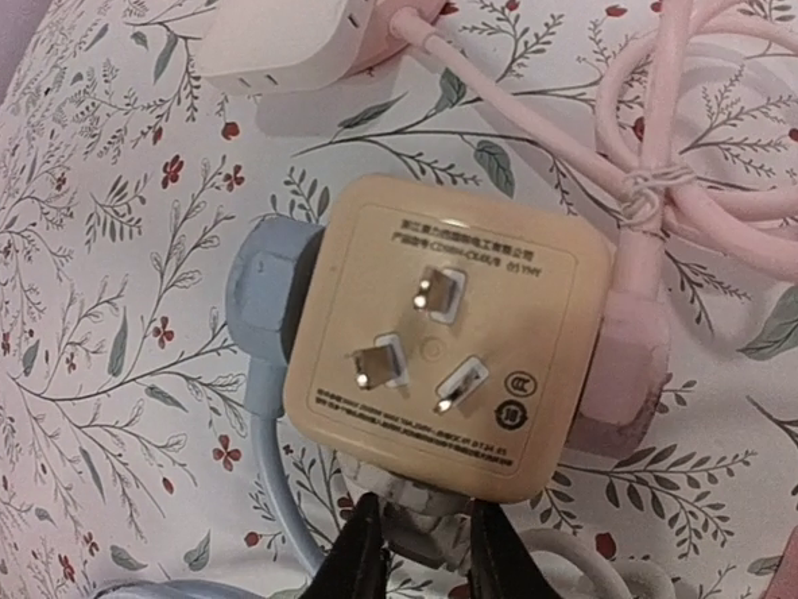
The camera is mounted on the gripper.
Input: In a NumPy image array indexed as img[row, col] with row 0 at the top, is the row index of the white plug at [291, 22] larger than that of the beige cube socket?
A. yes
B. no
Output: B
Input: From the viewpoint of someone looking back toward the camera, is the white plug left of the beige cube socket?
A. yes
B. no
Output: B
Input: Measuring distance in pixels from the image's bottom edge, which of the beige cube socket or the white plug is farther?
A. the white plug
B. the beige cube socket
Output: A
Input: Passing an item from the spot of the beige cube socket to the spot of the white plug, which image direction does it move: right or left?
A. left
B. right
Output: A
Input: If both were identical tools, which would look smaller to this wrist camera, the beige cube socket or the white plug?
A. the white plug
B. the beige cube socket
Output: A
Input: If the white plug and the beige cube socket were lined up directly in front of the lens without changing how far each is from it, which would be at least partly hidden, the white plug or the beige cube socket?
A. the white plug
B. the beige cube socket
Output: A
